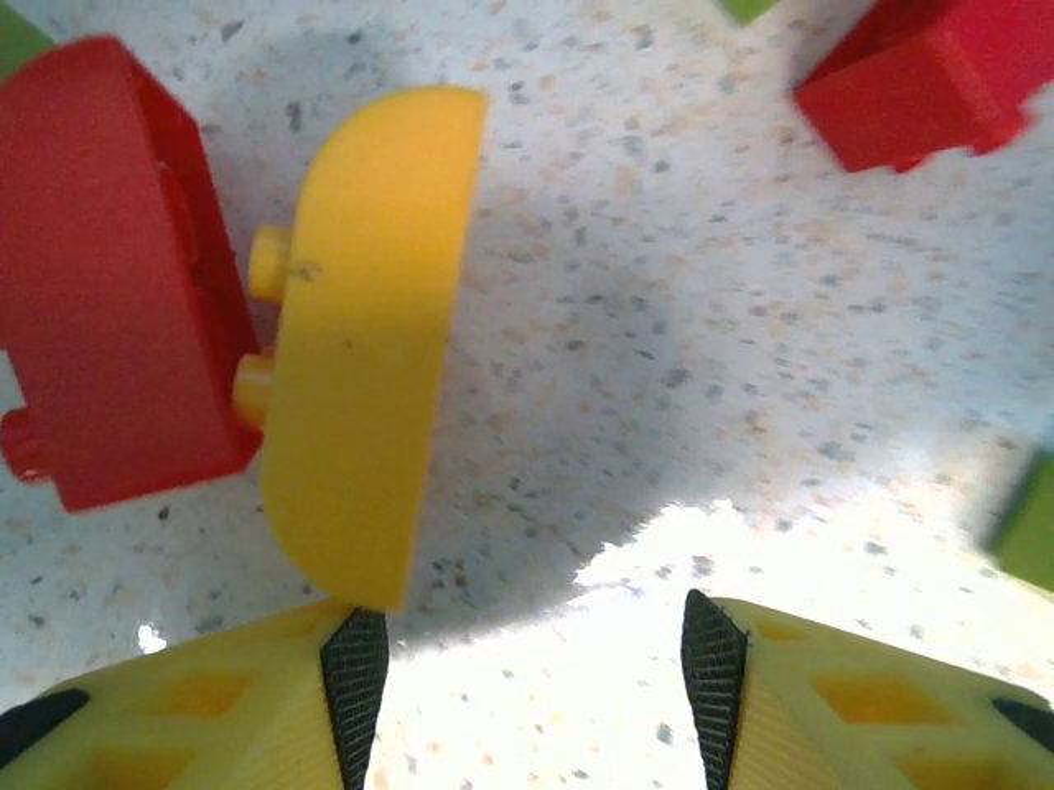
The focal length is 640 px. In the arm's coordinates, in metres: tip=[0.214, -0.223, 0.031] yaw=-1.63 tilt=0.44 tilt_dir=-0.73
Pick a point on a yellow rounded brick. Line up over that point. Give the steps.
Yellow rounded brick: pixel (371, 346)
Going straight down, the gripper lands at: (500, 568)
Gap right in the image ≈ -0.023 m
Gap up in the image ≈ 0.042 m
Image right, in the arm's axes = (cos(yaw), sin(yaw)) = (cos(-1.63), sin(-1.63)) = (-0.059, -0.998)
Image up, in the arm's axes = (-sin(yaw), cos(yaw)) = (0.998, -0.059)
Move = gap right · image right + gap up · image up = -0.023 · (-0.059, -0.998) + 0.042 · (0.998, -0.059) = (0.043, 0.020) m
Target = tip + move = (0.214, -0.223) + (0.043, 0.020) = (0.257, -0.203) m
Length of the move = √(0.043² + 0.020²) = 0.047 m
Lined up already (within 0.02 m)? 0.047 ≥ 0.02, so no
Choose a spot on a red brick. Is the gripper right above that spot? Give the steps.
Red brick: pixel (107, 280)
Going straight down, the gripper lands at: (500, 568)
Gap right in the image ≈ -0.049 m
Gap up in the image ≈ 0.049 m
Image right, in the arm's axes = (cos(yaw), sin(yaw)) = (cos(-1.63), sin(-1.63)) = (-0.059, -0.998)
Image up, in the arm's axes = (-sin(yaw), cos(yaw)) = (0.998, -0.059)
Move = gap right · image right + gap up · image up = -0.049 · (-0.059, -0.998) + 0.049 · (0.998, -0.059) = (0.052, 0.046) m
Target = tip + move = (0.214, -0.223) + (0.052, 0.046) = (0.266, -0.177) m
Length of the move = √(0.052² + 0.046²) = 0.069 m
Lined up (within 0.02 m)? 0.069 ≥ 0.02, so no
